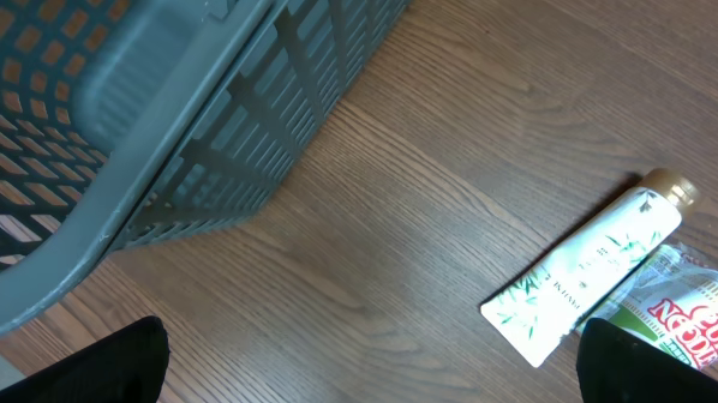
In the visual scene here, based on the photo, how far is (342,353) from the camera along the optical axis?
38.8cm

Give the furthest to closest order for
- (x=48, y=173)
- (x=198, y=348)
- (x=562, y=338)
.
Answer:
(x=198, y=348) > (x=562, y=338) > (x=48, y=173)

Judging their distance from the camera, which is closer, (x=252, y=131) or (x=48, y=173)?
(x=252, y=131)

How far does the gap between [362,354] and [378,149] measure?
20.8cm

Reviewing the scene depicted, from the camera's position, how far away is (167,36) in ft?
1.358

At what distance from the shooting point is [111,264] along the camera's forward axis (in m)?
0.417

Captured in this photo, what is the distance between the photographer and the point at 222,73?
0.144 meters

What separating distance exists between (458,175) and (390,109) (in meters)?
0.098

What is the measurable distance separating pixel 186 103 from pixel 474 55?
0.346 m

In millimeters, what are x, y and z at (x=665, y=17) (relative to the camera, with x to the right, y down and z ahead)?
(321, -193, 398)

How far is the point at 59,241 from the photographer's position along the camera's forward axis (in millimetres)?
139

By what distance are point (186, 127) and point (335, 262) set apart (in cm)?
27.1

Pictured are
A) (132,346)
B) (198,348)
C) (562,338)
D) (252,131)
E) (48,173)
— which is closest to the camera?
(132,346)

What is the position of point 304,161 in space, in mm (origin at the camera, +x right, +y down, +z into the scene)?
(-57, -42, 411)

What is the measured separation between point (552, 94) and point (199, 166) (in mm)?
356

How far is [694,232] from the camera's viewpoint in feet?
1.223

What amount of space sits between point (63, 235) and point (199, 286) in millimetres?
284

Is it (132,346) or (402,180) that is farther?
(402,180)

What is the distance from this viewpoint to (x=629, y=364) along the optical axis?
0.232ft

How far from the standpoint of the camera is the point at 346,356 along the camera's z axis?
38.7 centimetres

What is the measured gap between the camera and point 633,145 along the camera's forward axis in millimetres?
386

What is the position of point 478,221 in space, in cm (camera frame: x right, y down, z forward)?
(12.1, 2.0, 39.1)

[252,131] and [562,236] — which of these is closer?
[252,131]
